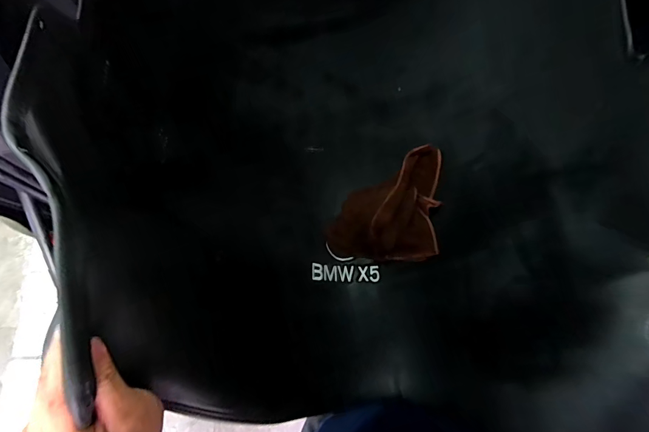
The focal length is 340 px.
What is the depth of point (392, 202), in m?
0.662
